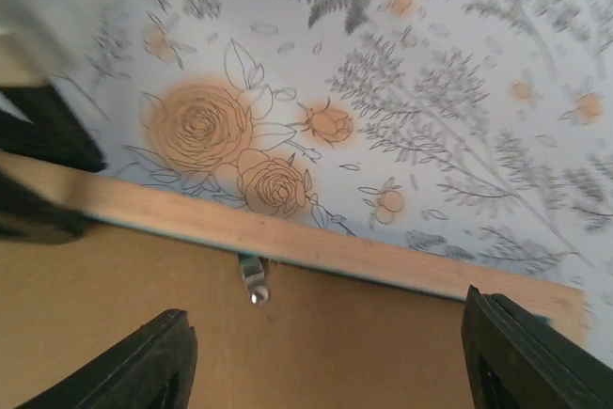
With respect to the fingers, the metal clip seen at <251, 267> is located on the left.
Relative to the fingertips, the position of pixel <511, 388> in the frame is lower.
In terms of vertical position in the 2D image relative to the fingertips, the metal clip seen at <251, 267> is further up.
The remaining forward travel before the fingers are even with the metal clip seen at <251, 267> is 4.9 centimeters.
